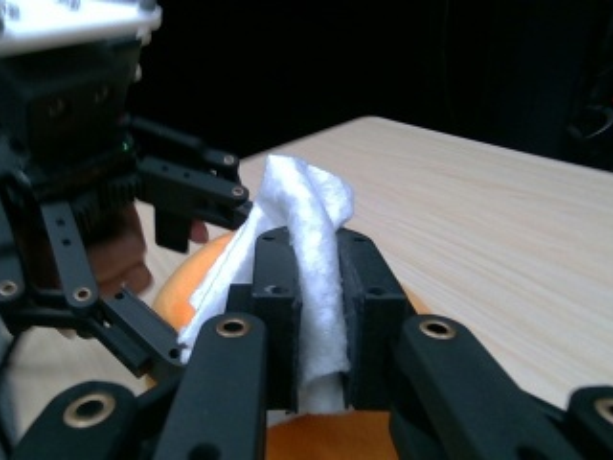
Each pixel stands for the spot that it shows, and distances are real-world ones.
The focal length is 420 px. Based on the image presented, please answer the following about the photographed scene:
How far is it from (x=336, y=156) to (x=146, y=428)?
562 millimetres

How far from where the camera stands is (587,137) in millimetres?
1558

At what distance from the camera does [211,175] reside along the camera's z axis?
0.183 m

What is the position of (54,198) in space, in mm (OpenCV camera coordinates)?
(-96, -12, 150)

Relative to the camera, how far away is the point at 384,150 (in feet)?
1.981

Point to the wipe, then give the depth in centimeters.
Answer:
(303, 206), 9.8 centimeters

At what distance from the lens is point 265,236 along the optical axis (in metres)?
0.096

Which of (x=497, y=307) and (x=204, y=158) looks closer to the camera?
(x=204, y=158)

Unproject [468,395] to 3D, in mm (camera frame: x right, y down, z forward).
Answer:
(21, 21, 55)

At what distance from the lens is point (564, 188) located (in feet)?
1.551

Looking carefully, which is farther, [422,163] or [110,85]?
[422,163]

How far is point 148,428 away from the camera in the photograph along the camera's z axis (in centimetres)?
5.9

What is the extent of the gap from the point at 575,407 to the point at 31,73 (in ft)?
0.525

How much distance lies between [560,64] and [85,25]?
1621 mm

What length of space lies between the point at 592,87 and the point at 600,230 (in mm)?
1469

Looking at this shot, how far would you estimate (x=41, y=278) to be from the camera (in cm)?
15.4

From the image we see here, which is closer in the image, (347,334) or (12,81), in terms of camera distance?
(347,334)

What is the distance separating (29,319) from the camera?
0.423 ft
